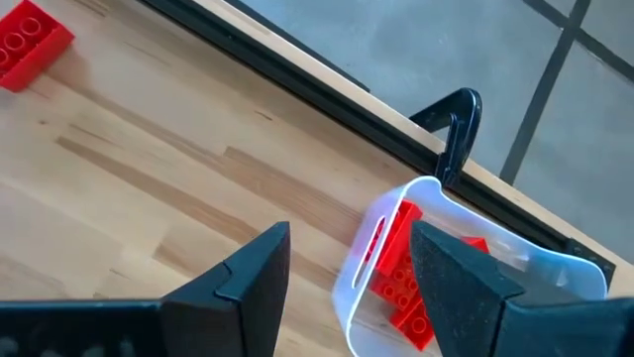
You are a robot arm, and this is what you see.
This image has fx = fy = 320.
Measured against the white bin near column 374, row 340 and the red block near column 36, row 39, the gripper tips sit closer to the white bin.
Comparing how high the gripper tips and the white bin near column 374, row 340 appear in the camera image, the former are higher.
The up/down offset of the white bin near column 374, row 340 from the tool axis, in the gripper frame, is 19.4 cm down.
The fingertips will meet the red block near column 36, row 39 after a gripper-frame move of 23.0 cm left, 7.0 cm up and 16.8 cm forward.
